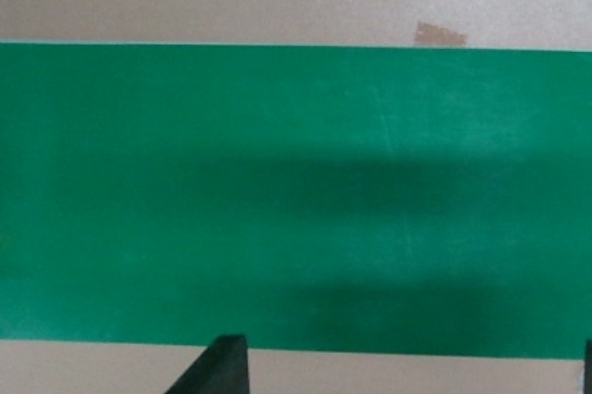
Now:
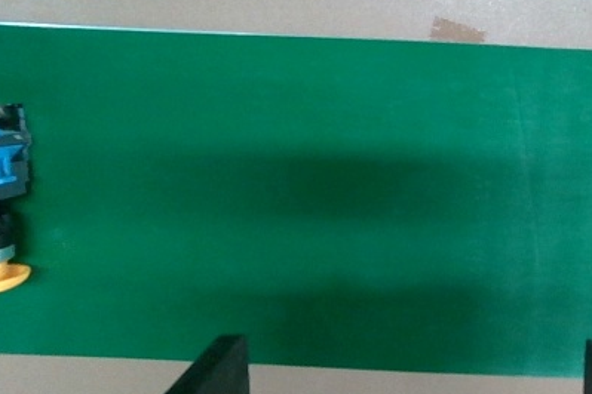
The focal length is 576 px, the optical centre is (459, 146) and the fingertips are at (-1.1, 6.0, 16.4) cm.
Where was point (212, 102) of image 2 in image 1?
[211, 109]
